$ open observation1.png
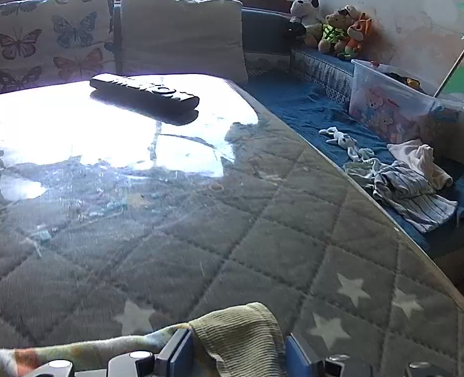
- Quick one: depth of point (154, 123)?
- around 39.6 centimeters
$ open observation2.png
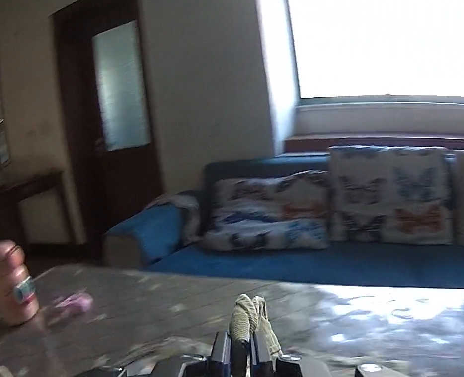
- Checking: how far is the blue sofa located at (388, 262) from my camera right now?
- around 142.3 centimeters
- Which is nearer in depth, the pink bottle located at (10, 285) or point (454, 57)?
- the pink bottle located at (10, 285)
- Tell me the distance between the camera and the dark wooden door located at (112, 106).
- around 286.8 centimeters
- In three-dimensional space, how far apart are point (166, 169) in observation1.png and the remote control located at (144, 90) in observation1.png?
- around 17.7 centimeters
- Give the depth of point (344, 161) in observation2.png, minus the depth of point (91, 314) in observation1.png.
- 159.5 centimeters
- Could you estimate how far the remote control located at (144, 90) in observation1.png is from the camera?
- around 44.0 centimeters
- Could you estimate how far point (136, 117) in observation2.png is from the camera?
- around 283.8 centimeters
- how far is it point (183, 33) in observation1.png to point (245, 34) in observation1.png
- around 35.2 centimeters
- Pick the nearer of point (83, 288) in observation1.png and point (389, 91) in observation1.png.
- point (83, 288) in observation1.png
